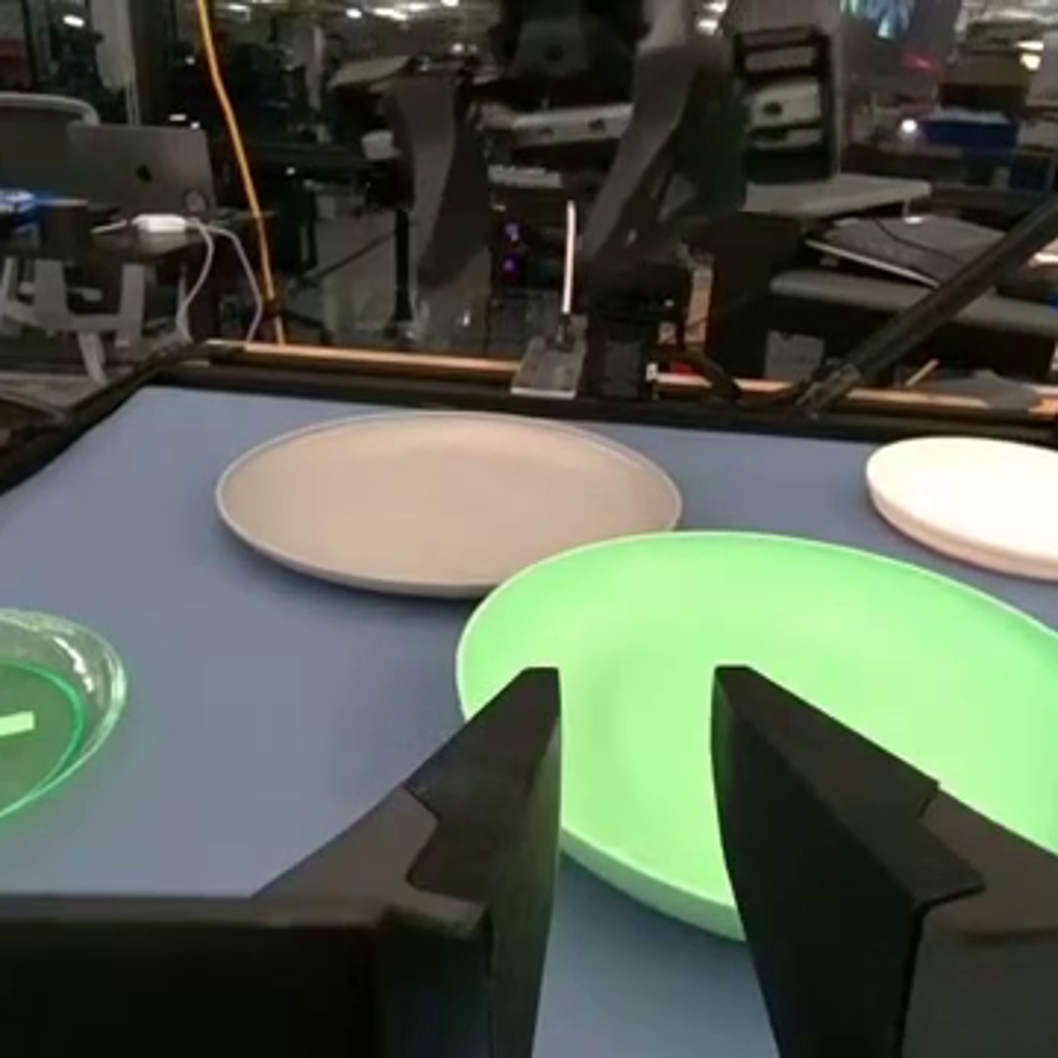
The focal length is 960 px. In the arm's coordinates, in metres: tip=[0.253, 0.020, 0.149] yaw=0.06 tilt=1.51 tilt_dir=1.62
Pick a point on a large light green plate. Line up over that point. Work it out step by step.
Large light green plate: at (909, 656)
Where the gripper would land: below the image
Error right in the image ~ 0.167 m
Error up in the image ~ 0.283 m
Image right, in the arm's axes = (cos(yaw), sin(yaw)) = (cos(0.06), sin(0.06)) = (0.998, 0.060)
Image up, in the arm's axes = (-sin(yaw), cos(yaw)) = (-0.060, 0.998)
Move = error right * image right + error up * image up = 0.167 * (0.998, 0.060) + 0.283 * (-0.060, 0.998) = (0.150, 0.292) m
Goal = tip + move = (0.253, 0.020) + (0.150, 0.292) = (0.403, 0.312) m
Distance to move = sqrt(0.150**2 + 0.292**2) = 0.328 m
Lined up to begin with (within 0.02 m)? 0.328 >= 0.02, so no
